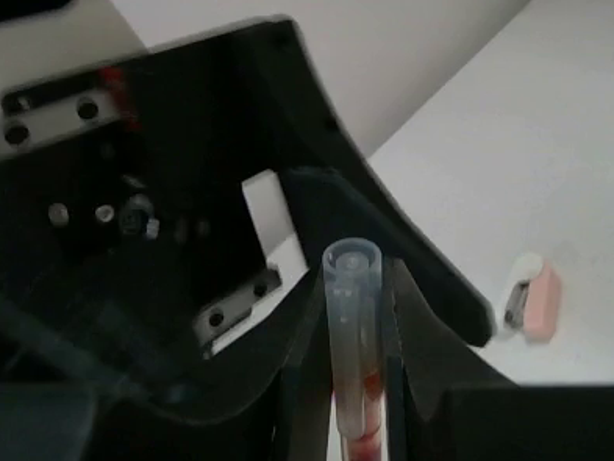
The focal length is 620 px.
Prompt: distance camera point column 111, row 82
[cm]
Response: roughly 18.4 centimeters

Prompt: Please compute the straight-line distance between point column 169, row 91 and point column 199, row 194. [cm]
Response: roughly 3.3 centimeters

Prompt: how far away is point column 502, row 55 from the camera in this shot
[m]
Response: roughly 0.720 meters

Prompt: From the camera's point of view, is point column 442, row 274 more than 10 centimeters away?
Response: yes

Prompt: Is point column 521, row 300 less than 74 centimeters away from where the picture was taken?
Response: yes

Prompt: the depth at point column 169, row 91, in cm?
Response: roughly 19.0 centimeters

